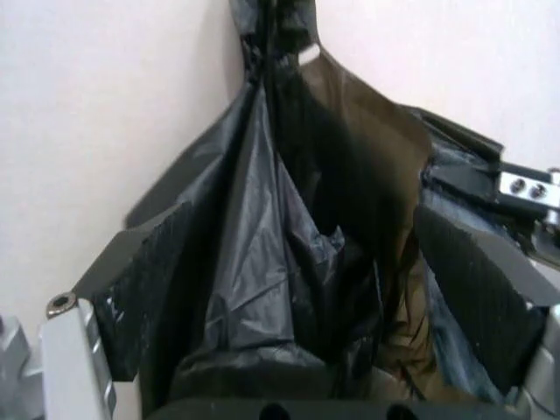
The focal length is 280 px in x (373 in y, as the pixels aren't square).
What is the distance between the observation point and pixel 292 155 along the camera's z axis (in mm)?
248

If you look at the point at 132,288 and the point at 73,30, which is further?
the point at 73,30

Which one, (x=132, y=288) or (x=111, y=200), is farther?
(x=111, y=200)

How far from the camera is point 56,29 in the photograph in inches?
7.22

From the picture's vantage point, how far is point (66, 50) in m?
0.188

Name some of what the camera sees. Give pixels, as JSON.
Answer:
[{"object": "garbage bag", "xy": [262, 254]}]

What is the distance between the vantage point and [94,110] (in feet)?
0.666

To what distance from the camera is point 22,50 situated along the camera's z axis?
7.07 inches

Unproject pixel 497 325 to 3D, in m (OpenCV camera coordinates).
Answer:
(0.063, 0.024, 0.081)

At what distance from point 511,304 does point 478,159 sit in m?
0.127

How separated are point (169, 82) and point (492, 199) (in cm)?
23.4

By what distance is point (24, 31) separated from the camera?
7.03 inches

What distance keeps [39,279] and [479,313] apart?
0.268m

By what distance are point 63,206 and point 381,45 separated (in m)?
0.333

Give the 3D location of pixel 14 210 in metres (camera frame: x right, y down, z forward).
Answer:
(-0.179, -0.002, 0.192)

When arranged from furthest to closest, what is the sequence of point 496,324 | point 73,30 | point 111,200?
point 111,200, point 73,30, point 496,324

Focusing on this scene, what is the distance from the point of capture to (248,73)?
0.233 meters

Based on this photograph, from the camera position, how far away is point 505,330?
78 millimetres
